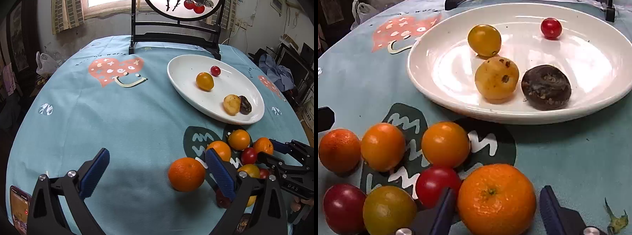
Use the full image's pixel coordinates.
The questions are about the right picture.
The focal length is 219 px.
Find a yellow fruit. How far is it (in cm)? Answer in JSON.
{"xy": [496, 78], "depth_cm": 17.1}
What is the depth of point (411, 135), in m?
0.187
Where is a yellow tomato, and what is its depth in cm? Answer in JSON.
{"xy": [484, 41], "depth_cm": 22.2}
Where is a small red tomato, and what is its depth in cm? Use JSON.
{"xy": [551, 28], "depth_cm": 25.0}
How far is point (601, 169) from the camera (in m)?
0.143
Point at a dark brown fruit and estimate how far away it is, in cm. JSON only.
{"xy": [546, 87], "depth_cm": 16.8}
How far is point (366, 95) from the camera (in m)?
0.238
